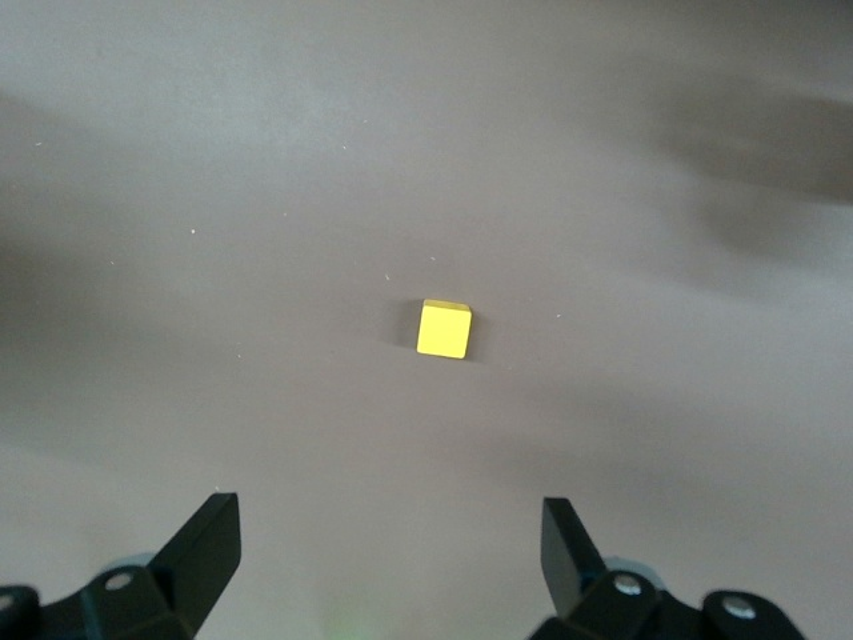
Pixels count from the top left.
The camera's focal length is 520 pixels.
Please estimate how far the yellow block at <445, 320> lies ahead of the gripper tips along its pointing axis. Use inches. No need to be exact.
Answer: Approx. 14 inches.
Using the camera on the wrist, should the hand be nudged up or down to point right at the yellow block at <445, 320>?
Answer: Up.
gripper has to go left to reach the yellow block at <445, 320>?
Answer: No.
